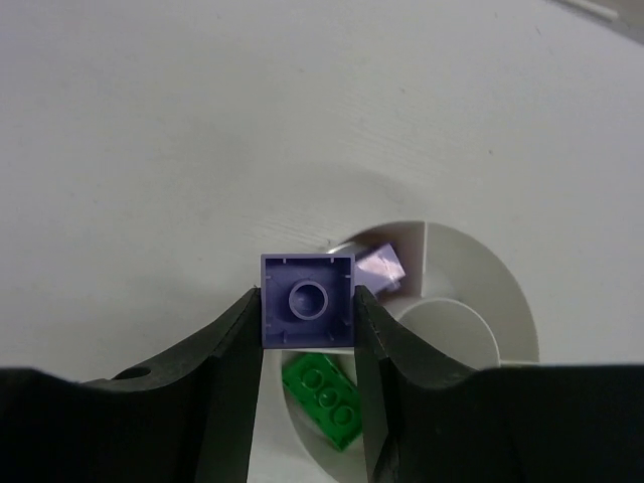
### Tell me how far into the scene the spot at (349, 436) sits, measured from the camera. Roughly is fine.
~24 centimetres.

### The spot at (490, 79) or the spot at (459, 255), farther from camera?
The spot at (490, 79).

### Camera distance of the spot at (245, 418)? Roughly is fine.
~10 centimetres.

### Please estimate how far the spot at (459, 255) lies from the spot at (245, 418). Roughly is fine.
~17 centimetres.

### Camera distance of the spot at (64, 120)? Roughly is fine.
~28 centimetres.

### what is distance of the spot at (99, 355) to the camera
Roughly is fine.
~26 centimetres.

